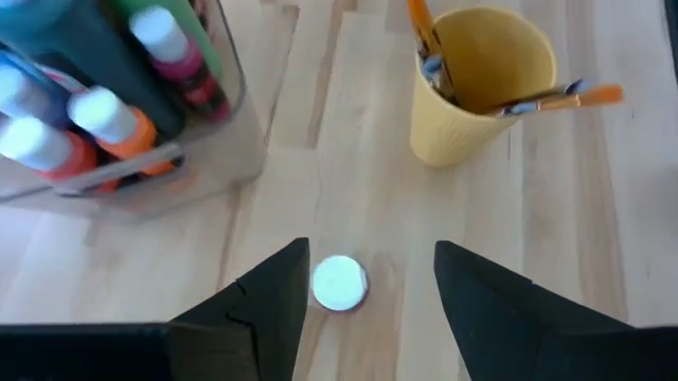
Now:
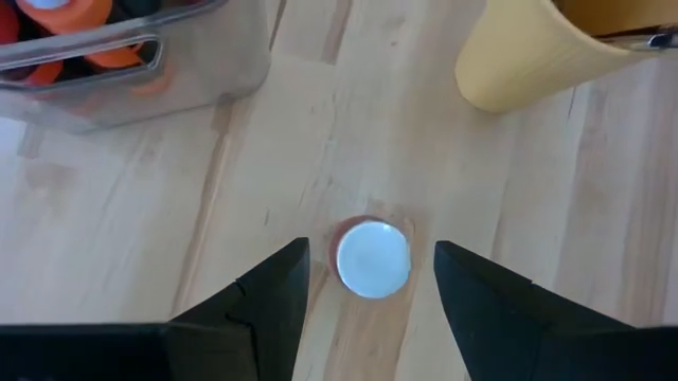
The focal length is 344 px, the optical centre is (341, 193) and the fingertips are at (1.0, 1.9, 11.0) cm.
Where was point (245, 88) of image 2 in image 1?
[248, 176]
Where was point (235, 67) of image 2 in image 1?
[240, 162]
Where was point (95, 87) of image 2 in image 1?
[140, 189]
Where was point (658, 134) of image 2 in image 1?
[586, 167]
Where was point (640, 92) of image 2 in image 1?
[564, 136]
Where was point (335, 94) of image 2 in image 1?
[319, 171]
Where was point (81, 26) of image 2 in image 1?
[136, 152]
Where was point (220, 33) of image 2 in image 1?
[229, 142]
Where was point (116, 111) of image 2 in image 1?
[154, 204]
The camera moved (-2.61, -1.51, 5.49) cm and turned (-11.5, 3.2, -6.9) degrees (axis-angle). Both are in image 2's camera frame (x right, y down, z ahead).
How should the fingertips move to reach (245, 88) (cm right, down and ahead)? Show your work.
Match in image 1: (248, 176)
Lens distortion: small
Corrected for the turn = (248, 176) rotated by (11.5, -3.2, 6.9) degrees = (231, 91)
Parallax in x = 231 - 245 = -14 px
Pixels from centre = 231 - 341 = -110 px
Depth = (focal length · move right - pixels from centre · move ahead) / parallax = (344 · (-2.61) - (-110) · 5.49) / (-14) = (-897.84 - (-603.9)) / (-14) = -293.94 / (-14) = 21.0 cm
Right of the camera = (x - centre x) · depth / focal length = (245 - 341) · 21.0 / 344 = -5.9 cm
Down from the camera = (y - centre y) · depth / focal length = (88 - 193) · 21.0 / 344 = -6.4 cm
From the fingertips = (right, down, depth) - fingertips = (-5.9, -6.4, 21.0) - (1.0, 1.9, 11.0) = (-6.9, -8.3, 10.0) cm
Between the fingers? no
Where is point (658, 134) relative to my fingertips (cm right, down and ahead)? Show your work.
Match in image 1: (586, 167)
Lens distortion: small
Corrected for the turn = (586, 167) rotated by (11.5, -3.2, 6.9) degrees = (570, 127)
Parallax in x = 570 - 658 = -88 px
Pixels from centre = 570 - 341 = 229 px
Depth = (focal length · move right - pixels from centre · move ahead) / parallax = (344 · (-2.61) - 229 · 5.49) / (-88) = (-897.84 - 1257.21) / (-88) = -2155.05 / (-88) = 24.5 cm
Right of the camera ≈ 22.9 cm
Down from the camera ≈ -4.3 cm
From the fingertips = (right, down, depth) - fingertips = (22.9, -4.3, 24.5) - (1.0, 1.9, 11.0) = (21.9, -6.2, 13.5) cm
Between the fingers? no
